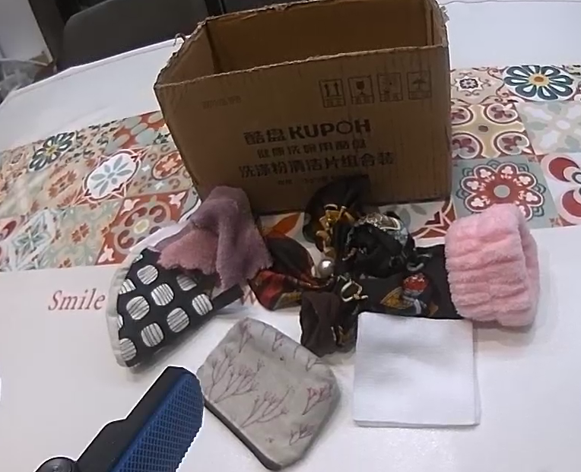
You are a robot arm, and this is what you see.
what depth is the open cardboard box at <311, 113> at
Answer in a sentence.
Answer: The estimated depth of the open cardboard box at <311, 113> from the camera is 35.7 cm.
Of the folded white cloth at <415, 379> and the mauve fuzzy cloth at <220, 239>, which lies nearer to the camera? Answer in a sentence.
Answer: Comparing the folded white cloth at <415, 379> and the mauve fuzzy cloth at <220, 239>, the smaller distance from the camera belongs to the folded white cloth.
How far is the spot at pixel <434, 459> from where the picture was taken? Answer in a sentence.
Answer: Looking through the camera, the spot at pixel <434, 459> is about 26.4 cm away.
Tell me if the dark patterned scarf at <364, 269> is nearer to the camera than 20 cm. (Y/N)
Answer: N
